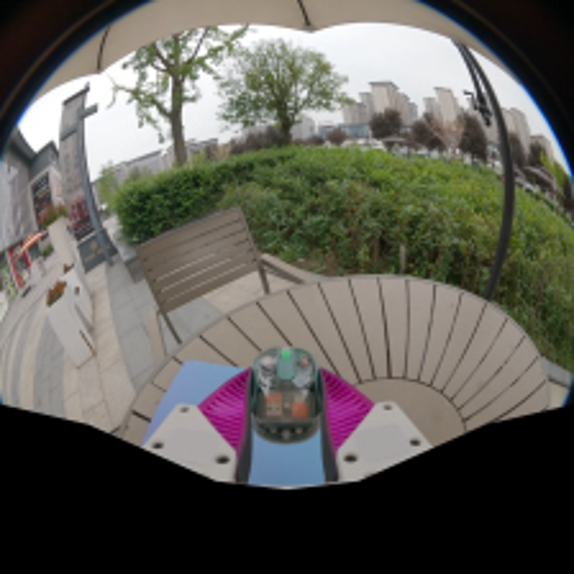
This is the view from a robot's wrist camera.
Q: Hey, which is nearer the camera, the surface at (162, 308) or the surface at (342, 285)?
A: the surface at (342, 285)
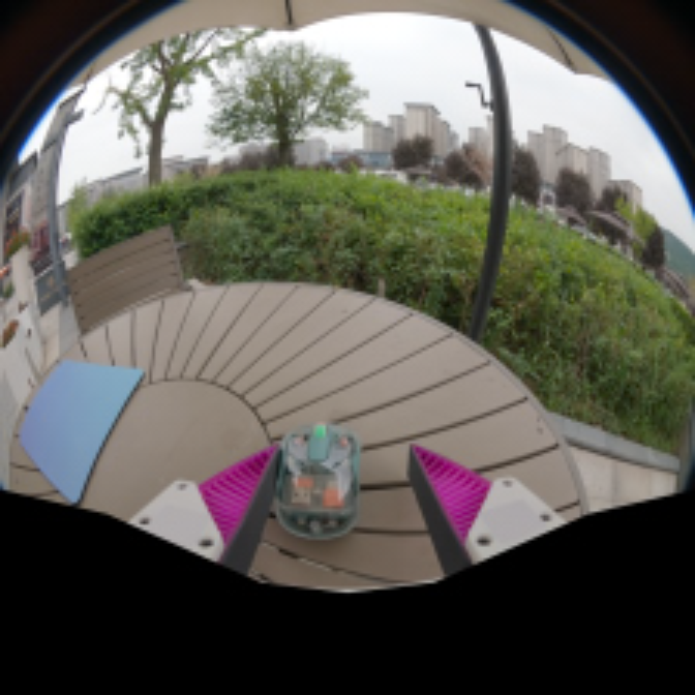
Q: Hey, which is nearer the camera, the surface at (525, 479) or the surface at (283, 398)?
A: the surface at (525, 479)
